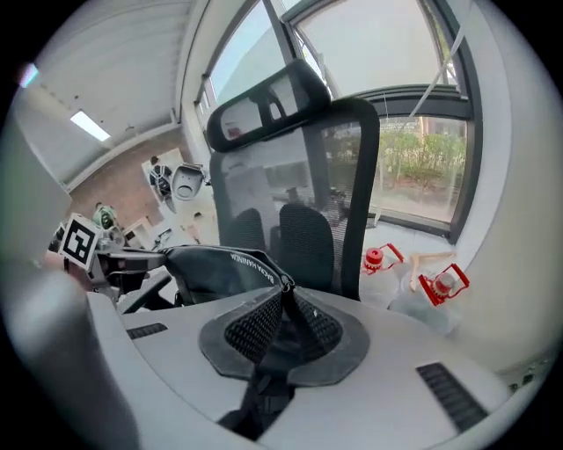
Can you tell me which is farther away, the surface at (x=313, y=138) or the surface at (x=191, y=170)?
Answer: The surface at (x=191, y=170).
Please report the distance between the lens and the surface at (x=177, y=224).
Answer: 2.446 metres.
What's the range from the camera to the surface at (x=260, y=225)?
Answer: 0.354 metres.
